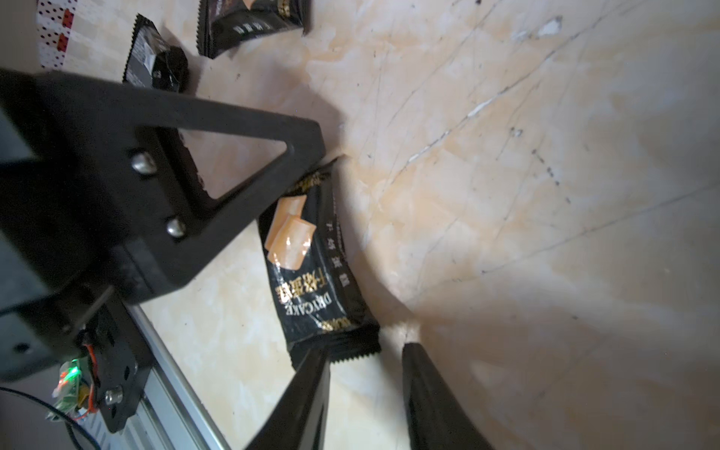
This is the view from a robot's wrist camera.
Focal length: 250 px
[INFO] the face-up black packet at pixel column 323, row 311 approach depth from the jaw tips (cm): 1.7
[INFO] required lateral move for the face-up black packet at pixel column 323, row 311: left
[INFO] the black cookie packet at pixel column 231, row 24 separation from fingertips (cm): 18.4
[INFO] hand-cam up/down offset from the tool axis to the face-up black packet at pixel column 323, row 311 (cm; use signs: + is up): 0.9
